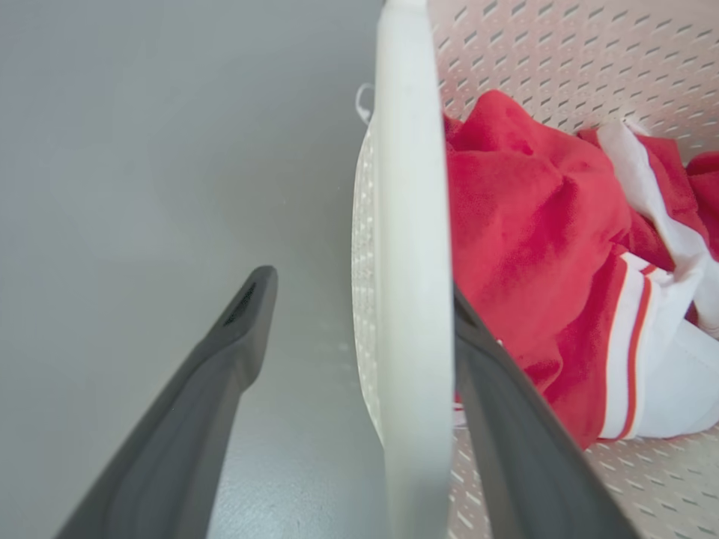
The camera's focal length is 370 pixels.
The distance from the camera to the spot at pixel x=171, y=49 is 366 mm.
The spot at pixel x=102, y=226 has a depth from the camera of 339 mm.
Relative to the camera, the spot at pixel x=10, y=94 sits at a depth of 329 mm.
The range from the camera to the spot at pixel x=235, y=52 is 379 mm.
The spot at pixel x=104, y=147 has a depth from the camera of 345 mm.
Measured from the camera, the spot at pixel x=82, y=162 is 340 mm away.
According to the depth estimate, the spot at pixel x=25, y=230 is 324 mm from the camera.
